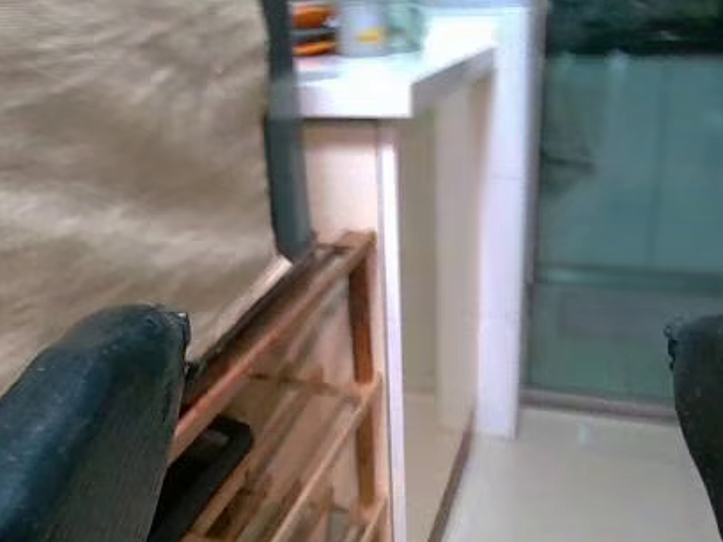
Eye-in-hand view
[request] Could you tell me how far apart the surface at x=374, y=317 and the surface at x=305, y=222 really are?
[reply] 20.1 centimeters.
[request] Tell me how far into the scene the surface at x=440, y=378 sits, measured from the camera.
[reply] 103.3 centimeters.
[request] Is the separation between the surface at x=287, y=183 and the camera under 31 centimeters? Yes or no?
[reply] No.
[request] Say the depth of the surface at x=374, y=317.
[reply] 82.6 centimeters.
[request] Range to the surface at x=248, y=87?
[reply] 51.5 centimeters.
[request] More than 150 centimeters between the camera and the surface at x=256, y=518? Yes or no?
[reply] No.
